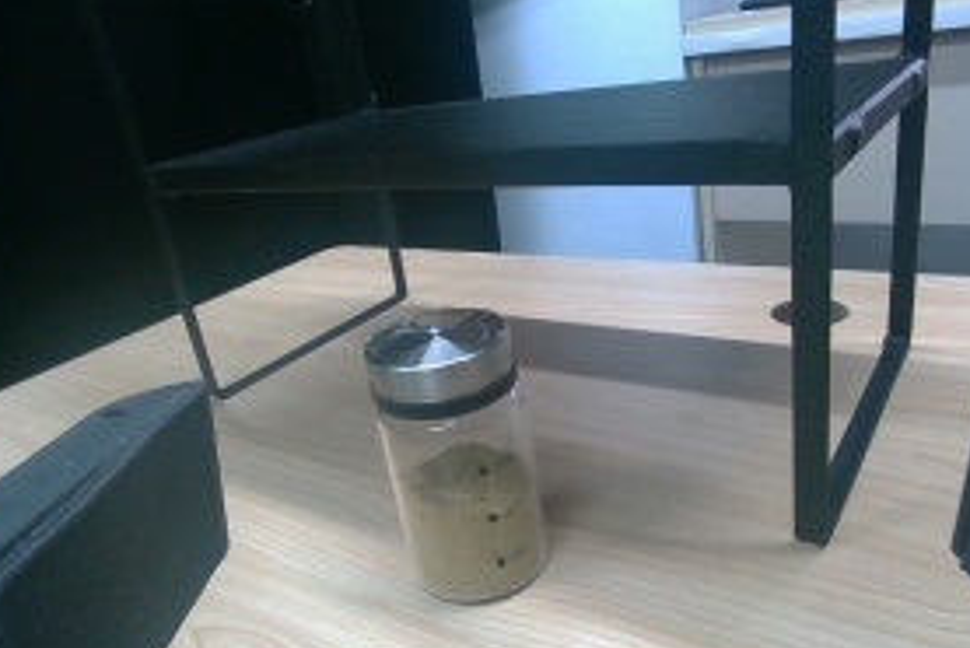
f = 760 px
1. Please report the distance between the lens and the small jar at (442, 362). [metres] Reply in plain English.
The small jar at (442, 362) sits 0.347m from the camera.
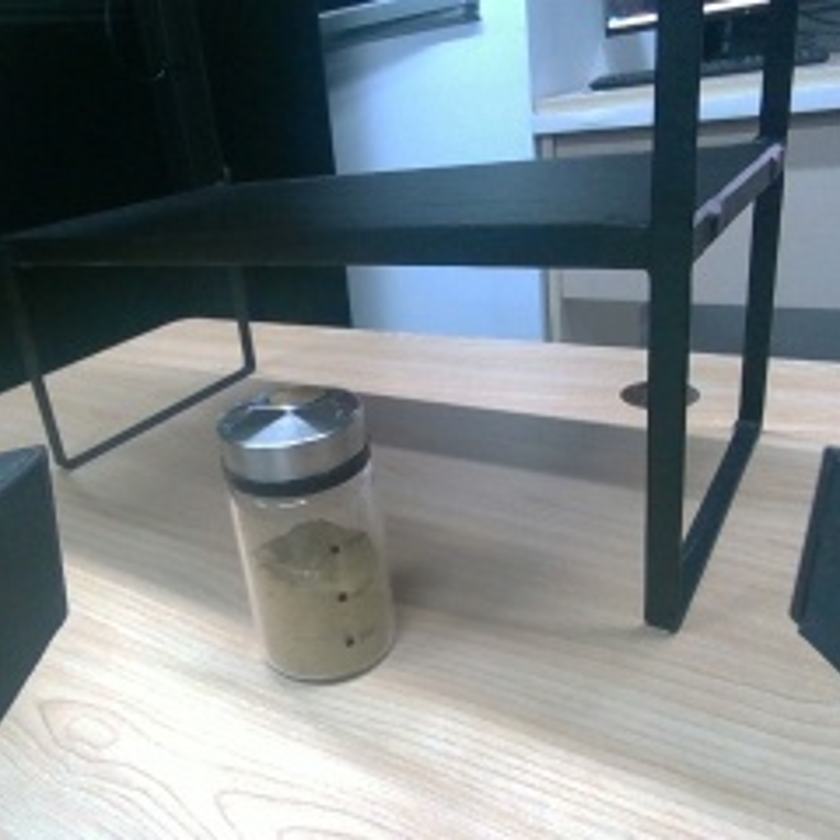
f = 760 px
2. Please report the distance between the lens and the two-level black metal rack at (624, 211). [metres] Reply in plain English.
The two-level black metal rack at (624, 211) sits 0.346m from the camera.
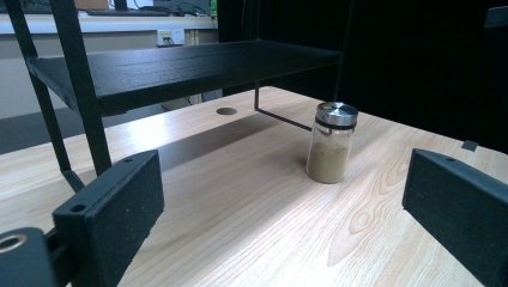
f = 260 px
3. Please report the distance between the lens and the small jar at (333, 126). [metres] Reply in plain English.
The small jar at (333, 126) sits 0.430m from the camera.
